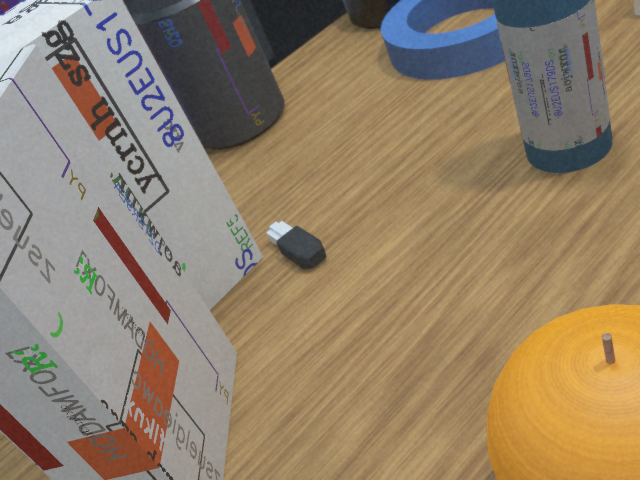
Query: What's the camera's distance to pixel column 195, row 356?
Result: 31.9 cm.
Query: Tell me how much more distant the plug at column 297, row 245 is than pixel column 514, row 37.
Result: 5.5 cm.
Query: pixel column 579, row 110 further from lens than pixel column 261, row 64
Result: No.
Query: I want to know how far pixel column 231, row 56 is from the plug at column 297, row 245.
Result: 16.3 cm.
